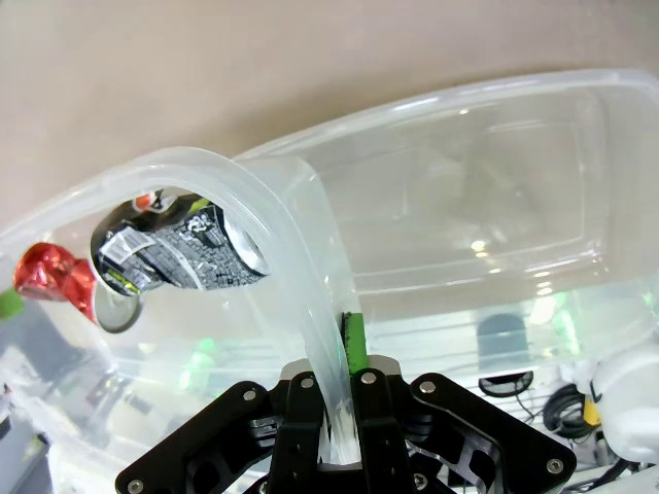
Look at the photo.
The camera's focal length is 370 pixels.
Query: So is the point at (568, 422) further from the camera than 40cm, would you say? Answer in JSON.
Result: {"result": true}
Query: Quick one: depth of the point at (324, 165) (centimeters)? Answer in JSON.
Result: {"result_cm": 31.9}
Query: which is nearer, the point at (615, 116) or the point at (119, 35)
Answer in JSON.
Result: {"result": "point at (615, 116)"}
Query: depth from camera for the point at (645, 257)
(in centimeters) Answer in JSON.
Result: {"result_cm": 27.5}
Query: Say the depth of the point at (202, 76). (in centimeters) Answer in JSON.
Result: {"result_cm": 30.0}
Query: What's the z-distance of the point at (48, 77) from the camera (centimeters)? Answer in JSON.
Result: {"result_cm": 33.3}
